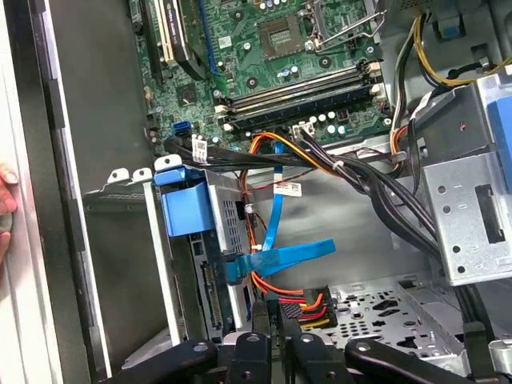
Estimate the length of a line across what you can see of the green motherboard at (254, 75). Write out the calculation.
Real size ≈ 24.9 cm
Opposite edges: (142, 75), (378, 75)
Apparent size = 378 − 142 = 236 px
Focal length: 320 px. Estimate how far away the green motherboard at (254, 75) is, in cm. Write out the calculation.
Depth = focal length × real size ÷ apparent size = 320 × 24.9 ÷ 236 = 33.8 cm
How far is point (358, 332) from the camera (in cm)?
22.4
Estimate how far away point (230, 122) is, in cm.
29.9
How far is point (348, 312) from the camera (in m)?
0.267
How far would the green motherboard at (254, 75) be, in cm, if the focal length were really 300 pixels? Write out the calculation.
Depth = focal length × real size ÷ apparent size = 300 × 24.9 ÷ 236 = 31.7 cm
